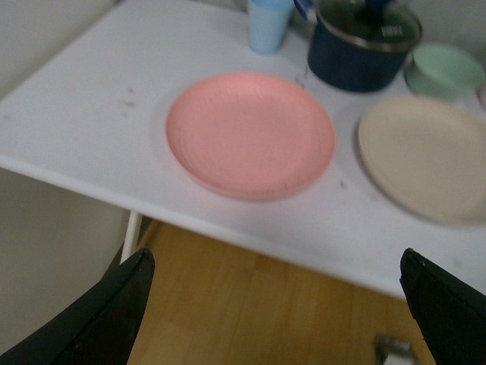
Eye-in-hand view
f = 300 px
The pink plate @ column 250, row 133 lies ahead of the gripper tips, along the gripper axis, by 33.5 centimeters.
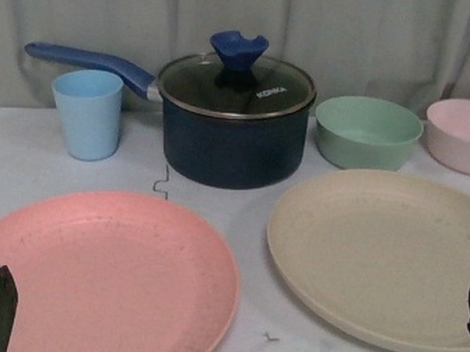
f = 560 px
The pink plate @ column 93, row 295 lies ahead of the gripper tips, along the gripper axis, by 25.2 centimeters.
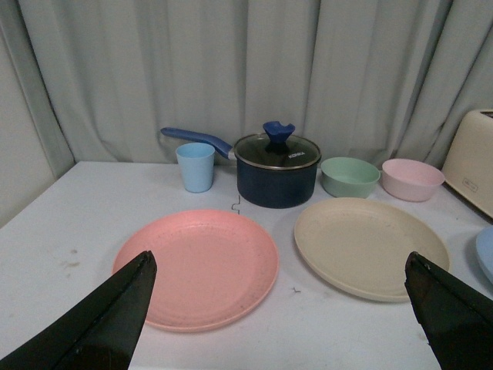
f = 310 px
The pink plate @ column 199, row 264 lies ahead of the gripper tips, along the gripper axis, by 25.7 centimeters.
